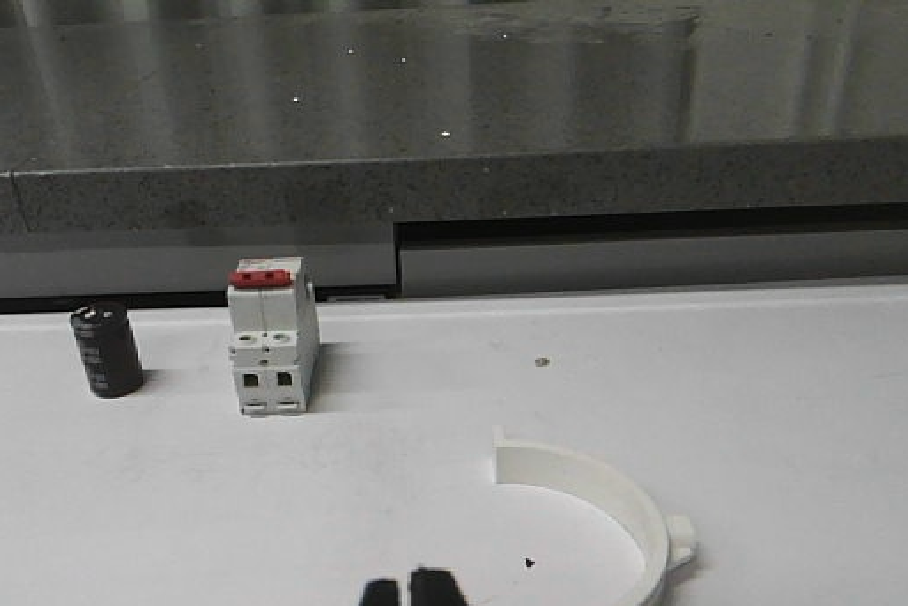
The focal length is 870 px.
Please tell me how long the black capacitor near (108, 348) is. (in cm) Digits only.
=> 5.3
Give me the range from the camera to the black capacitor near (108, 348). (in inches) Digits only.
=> 18.7
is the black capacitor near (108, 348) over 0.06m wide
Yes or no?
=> No
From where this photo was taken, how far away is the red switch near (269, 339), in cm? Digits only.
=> 44.9
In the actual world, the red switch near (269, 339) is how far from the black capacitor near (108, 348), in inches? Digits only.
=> 3.7
